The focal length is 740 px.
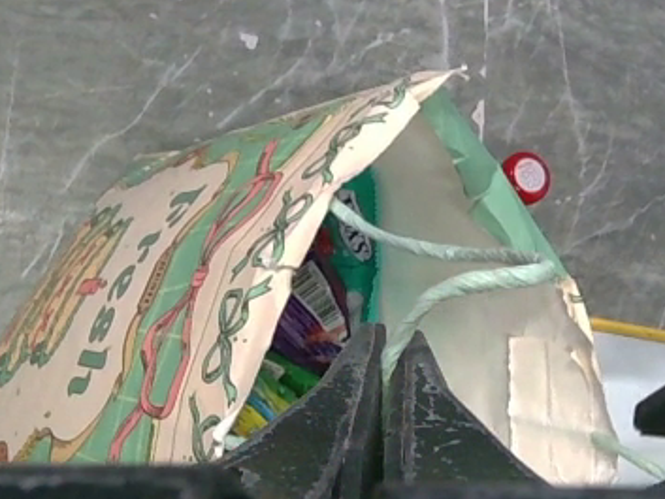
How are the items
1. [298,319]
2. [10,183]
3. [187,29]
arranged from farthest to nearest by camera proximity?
[187,29], [10,183], [298,319]

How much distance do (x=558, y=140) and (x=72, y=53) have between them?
35.5 cm

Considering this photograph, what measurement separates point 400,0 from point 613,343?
0.310 m

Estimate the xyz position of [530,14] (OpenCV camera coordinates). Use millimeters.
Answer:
(163, -194, 592)

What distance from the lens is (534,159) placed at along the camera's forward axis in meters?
0.474

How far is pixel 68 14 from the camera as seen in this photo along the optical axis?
0.487 m

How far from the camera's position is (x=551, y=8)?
23.59 inches

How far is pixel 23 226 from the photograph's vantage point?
0.453m

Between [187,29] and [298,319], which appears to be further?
[187,29]

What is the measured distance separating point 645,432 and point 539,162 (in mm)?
224

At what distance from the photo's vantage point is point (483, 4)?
1.903 feet

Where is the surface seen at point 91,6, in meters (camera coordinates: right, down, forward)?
(-0.152, -0.155, 0.491)

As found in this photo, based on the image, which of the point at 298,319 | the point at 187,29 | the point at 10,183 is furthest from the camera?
the point at 187,29

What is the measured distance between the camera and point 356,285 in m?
0.394

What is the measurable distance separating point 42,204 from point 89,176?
32 mm

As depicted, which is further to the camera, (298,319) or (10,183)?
(10,183)

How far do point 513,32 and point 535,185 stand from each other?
0.175 meters

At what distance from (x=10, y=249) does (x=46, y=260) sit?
0.020m

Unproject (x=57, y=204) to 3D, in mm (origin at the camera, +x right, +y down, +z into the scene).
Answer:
(-161, -27, 460)

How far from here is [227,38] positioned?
513 millimetres

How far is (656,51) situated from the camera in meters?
0.624

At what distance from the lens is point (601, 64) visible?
1.975ft
